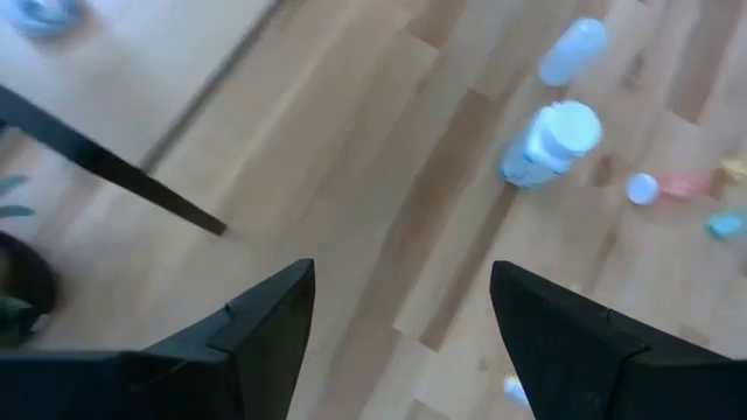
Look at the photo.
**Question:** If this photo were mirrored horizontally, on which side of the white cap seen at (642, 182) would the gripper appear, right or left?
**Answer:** Right

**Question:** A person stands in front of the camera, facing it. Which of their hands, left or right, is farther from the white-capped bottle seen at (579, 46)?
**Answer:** Right

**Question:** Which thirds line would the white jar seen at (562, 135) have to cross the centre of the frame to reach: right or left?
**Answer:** Left

